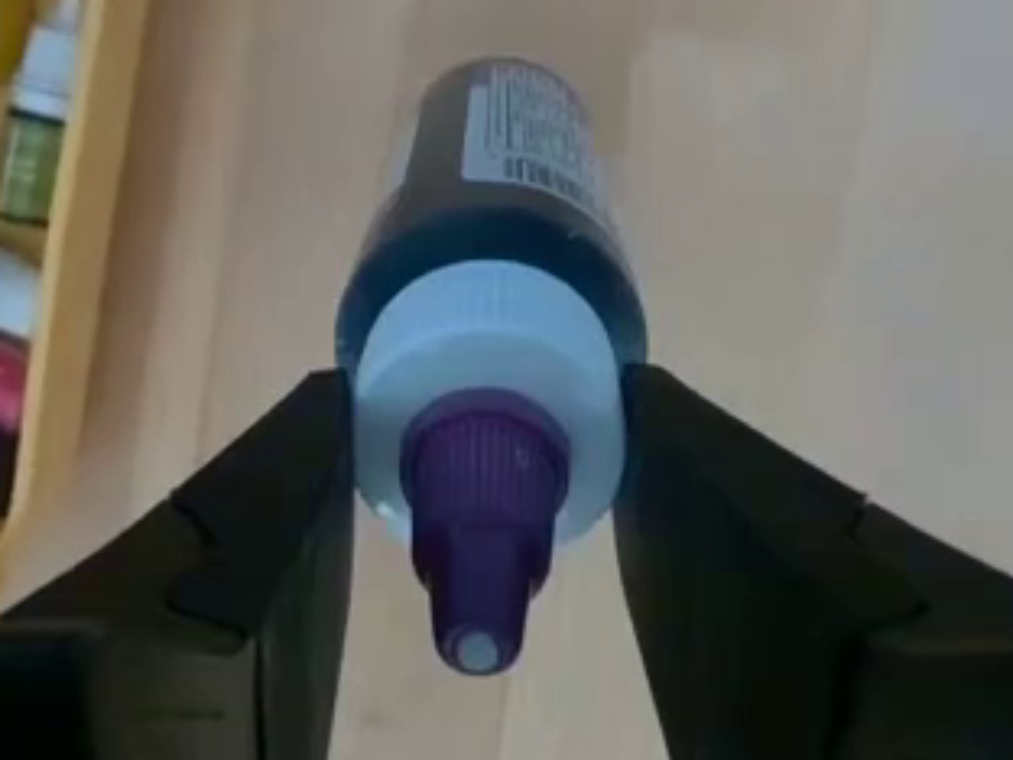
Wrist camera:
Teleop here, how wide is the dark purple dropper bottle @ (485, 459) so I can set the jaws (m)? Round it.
0.01

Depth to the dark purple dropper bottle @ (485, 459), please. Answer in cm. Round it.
9

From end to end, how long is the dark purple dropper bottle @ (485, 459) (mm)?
24

